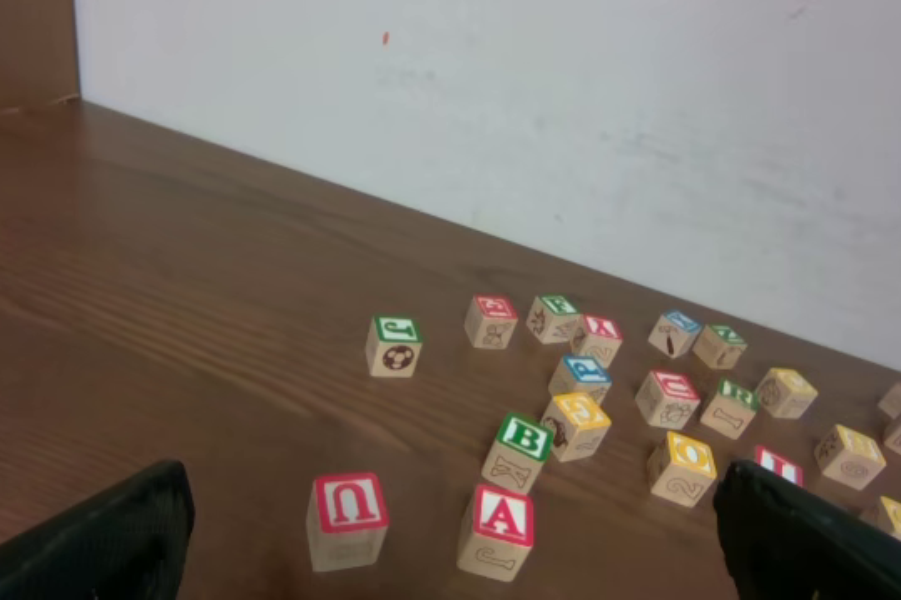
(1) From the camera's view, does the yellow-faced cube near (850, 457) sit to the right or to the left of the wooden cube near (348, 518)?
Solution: right
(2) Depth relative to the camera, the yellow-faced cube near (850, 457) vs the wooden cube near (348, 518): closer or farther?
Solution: farther
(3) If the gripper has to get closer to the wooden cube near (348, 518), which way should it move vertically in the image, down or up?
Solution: down
